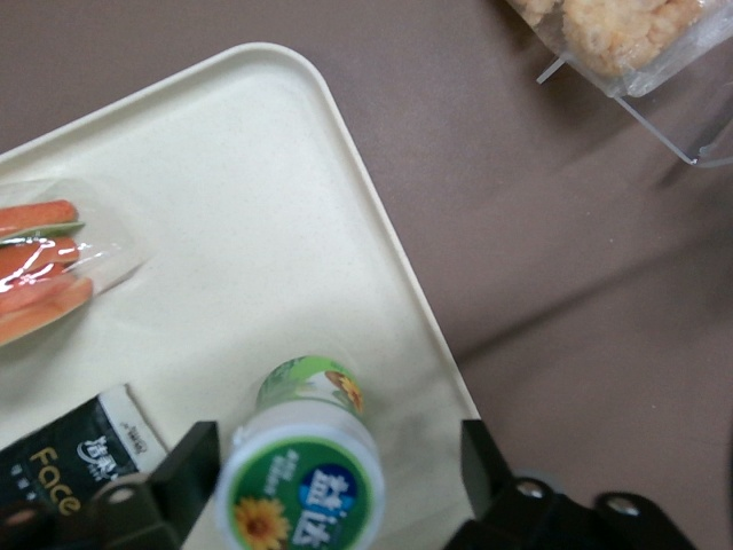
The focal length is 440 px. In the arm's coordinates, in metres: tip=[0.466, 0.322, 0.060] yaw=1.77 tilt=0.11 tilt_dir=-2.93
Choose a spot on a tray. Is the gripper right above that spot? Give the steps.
Tray: at (230, 163)
Going straight down, the gripper lands at: (343, 427)
Gap right in the image ≈ -0.058 m
Gap up in the image ≈ 0.109 m
Image right, in the arm's axes = (cos(yaw), sin(yaw)) = (cos(1.77), sin(1.77)) = (-0.198, 0.980)
Image up, in the arm's axes = (-sin(yaw), cos(yaw)) = (-0.980, -0.198)
Move = gap right * image right + gap up * image up = -0.058 * (-0.198, 0.980) + 0.109 * (-0.980, -0.198) = (-0.095, -0.078) m
Target = tip + move = (0.466, 0.322) + (-0.095, -0.078) = (0.371, 0.244) m
Length of the move = sqrt((-0.095)^2 + (-0.078)^2) = 0.123 m
Lined up (within 0.02 m)? 0.123 >= 0.02, so no
